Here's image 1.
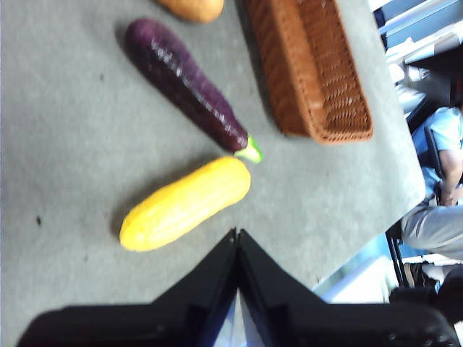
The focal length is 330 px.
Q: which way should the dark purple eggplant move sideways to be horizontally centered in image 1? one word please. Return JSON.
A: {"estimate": "right"}
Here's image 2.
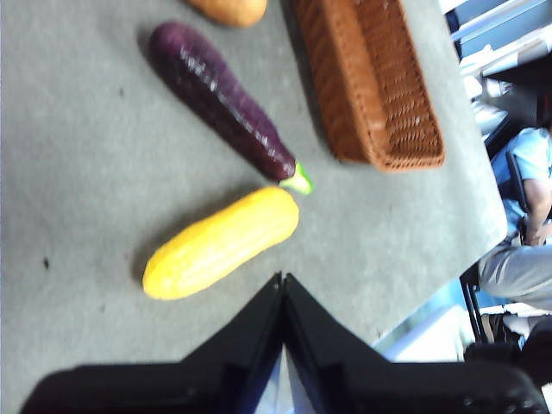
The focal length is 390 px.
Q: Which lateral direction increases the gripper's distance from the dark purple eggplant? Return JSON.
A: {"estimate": "right"}
